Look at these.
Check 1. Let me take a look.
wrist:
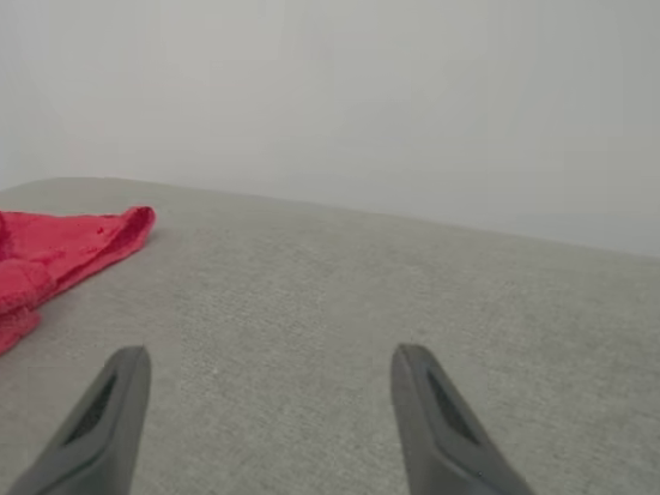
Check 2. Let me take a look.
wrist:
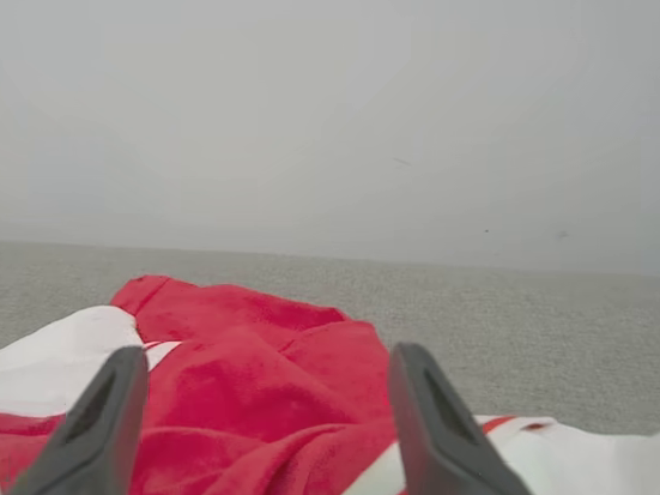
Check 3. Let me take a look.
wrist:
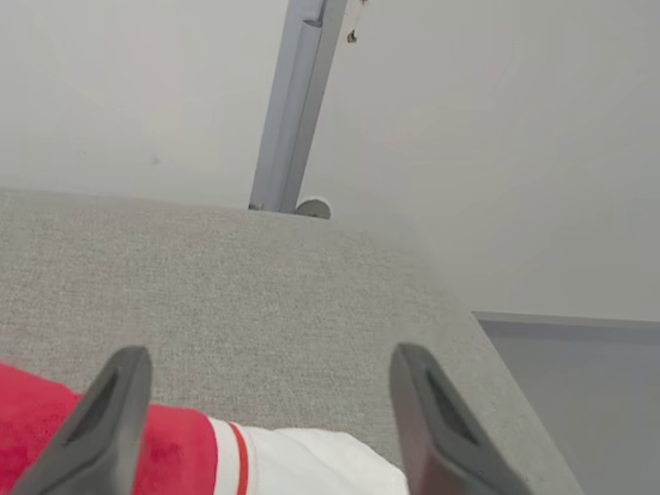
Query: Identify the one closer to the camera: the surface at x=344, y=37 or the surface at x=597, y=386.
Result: surface at x=344, y=37
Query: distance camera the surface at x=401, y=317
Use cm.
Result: 36.6
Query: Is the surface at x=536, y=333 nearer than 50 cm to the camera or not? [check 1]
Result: yes
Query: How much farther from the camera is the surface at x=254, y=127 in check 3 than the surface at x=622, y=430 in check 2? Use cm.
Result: 29.9
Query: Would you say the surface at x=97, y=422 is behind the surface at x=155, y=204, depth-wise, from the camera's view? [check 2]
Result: no
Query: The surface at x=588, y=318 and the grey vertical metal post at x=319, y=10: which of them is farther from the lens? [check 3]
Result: surface at x=588, y=318
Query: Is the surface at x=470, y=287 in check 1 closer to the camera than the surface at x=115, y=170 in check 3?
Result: yes
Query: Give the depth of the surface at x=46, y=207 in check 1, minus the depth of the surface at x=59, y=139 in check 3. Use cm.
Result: -7.3
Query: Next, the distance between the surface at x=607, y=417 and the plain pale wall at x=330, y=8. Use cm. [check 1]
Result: 37.3
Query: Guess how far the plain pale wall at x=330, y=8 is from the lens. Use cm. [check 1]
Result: 47.4
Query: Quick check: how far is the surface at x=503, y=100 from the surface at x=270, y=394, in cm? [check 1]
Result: 30.8
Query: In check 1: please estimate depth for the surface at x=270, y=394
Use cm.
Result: 22.5
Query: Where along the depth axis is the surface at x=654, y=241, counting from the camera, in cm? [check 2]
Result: 55.2
